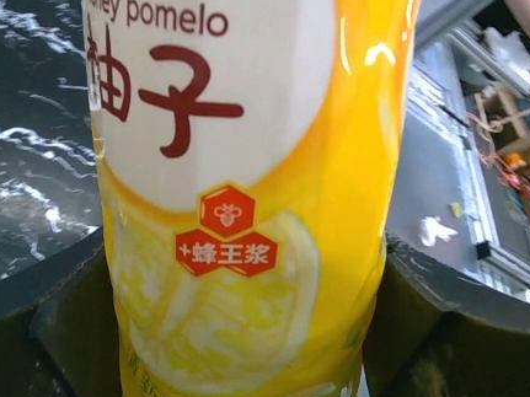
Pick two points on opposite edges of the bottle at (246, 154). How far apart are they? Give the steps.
Actual span: about 5.0 cm
Endpoints: (96, 154), (397, 154)
Span in pixels = 397 - 96 = 301 px
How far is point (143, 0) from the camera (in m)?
0.062
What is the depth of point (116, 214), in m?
0.081
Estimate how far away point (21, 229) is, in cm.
37.7
